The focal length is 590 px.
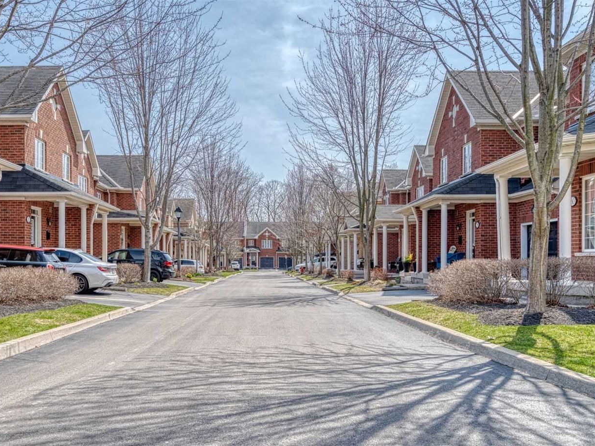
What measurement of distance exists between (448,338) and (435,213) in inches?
781

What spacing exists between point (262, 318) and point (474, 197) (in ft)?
39.7

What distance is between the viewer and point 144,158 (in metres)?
22.2

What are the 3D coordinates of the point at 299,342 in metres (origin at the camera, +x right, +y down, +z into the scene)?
(0.03, 1.90, 9.41)

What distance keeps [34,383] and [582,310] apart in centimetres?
947

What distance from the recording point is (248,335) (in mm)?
10165

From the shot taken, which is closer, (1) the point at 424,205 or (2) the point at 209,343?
(2) the point at 209,343

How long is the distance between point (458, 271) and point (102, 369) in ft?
28.9

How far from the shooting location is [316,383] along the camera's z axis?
20.6 feet

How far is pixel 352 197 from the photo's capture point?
37.0 meters

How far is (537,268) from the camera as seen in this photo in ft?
34.2

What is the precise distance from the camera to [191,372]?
22.3 feet

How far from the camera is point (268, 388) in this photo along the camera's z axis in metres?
6.01

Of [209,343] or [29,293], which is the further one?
[29,293]

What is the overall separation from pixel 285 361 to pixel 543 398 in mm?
3068

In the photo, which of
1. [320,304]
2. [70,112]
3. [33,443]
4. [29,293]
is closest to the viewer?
[33,443]

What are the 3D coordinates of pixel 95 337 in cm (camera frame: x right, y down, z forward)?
(-344, 195, 989)

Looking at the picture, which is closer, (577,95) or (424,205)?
(577,95)

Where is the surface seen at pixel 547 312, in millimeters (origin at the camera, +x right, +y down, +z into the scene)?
(4323, 1546, 10515)

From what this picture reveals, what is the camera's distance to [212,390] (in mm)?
5881

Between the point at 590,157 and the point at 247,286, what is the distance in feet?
60.8

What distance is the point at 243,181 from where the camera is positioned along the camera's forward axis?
150ft

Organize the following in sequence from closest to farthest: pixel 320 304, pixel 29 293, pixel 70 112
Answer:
1. pixel 29 293
2. pixel 320 304
3. pixel 70 112
